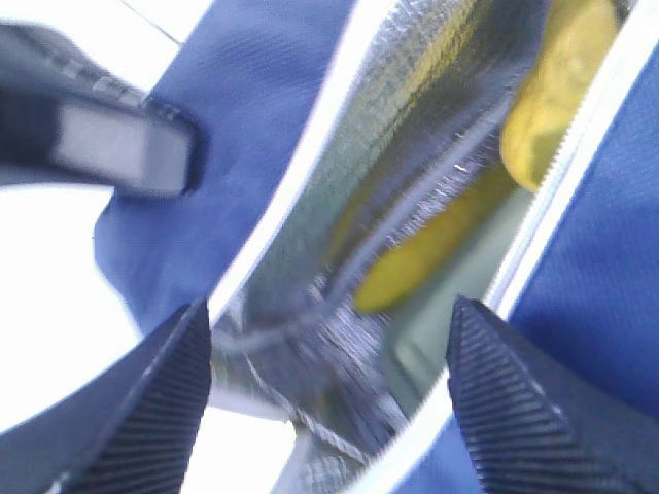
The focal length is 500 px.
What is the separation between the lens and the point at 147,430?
0.270 ft

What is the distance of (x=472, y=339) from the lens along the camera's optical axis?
10.3 centimetres

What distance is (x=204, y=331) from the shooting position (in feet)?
0.37

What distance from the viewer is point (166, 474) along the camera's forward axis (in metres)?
0.09

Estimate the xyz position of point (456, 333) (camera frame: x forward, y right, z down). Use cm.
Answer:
(11.1, 2.8, 2.3)

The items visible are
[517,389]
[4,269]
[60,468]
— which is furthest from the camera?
[4,269]

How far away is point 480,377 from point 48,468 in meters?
0.07

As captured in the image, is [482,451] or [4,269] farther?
[4,269]

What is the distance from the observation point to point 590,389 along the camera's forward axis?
0.08 m

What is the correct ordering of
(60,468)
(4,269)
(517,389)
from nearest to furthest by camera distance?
(60,468) → (517,389) → (4,269)

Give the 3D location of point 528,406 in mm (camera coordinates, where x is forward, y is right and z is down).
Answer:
(79, 31, 28)

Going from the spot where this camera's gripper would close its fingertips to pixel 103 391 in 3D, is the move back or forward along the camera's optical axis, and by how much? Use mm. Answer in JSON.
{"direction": "back", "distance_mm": 41}

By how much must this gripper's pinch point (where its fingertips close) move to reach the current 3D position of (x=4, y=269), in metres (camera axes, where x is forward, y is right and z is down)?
(0.409, -0.339, 0.018)

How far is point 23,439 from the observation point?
6.7cm

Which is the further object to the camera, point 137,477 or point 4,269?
point 4,269

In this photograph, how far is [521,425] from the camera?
0.265ft

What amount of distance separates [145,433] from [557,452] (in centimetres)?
6.1

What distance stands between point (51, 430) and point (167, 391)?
0.93 inches

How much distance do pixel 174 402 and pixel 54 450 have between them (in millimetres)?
32

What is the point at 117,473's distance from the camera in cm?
7.0

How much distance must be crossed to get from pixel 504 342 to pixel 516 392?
0.039ft

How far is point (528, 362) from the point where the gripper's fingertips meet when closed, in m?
0.05

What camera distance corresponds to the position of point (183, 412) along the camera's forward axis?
0.328 feet

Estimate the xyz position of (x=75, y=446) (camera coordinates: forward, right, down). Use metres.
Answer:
(0.065, -0.033, 0.028)

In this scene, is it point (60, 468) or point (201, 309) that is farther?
point (201, 309)

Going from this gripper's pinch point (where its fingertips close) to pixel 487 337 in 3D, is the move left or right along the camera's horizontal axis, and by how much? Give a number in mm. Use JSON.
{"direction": "right", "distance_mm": 31}
